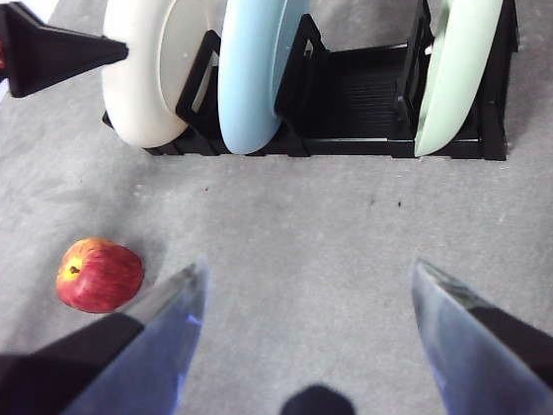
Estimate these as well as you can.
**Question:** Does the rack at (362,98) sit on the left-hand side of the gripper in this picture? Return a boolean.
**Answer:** false

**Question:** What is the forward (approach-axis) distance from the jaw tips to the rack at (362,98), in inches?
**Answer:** 12.4

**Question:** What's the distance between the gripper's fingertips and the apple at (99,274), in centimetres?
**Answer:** 34.2

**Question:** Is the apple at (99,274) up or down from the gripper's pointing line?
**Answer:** down

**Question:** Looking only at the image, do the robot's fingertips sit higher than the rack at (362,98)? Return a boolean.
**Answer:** false

